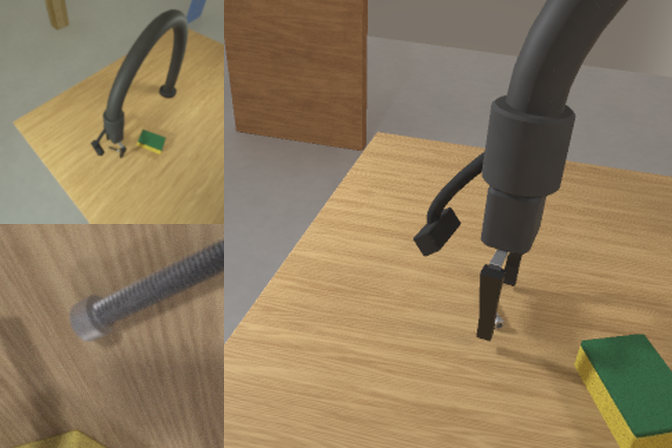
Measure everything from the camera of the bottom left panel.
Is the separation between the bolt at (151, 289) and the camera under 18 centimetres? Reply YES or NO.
YES
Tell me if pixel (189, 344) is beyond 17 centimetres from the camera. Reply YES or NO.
NO
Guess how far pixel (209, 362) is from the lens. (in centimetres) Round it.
12 centimetres.
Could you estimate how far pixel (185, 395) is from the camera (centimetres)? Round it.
14 centimetres from the camera.
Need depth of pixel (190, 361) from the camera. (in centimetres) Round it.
12 centimetres from the camera.
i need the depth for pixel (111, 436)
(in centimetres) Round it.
18 centimetres from the camera.
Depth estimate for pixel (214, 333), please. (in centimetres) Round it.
About 11 centimetres.
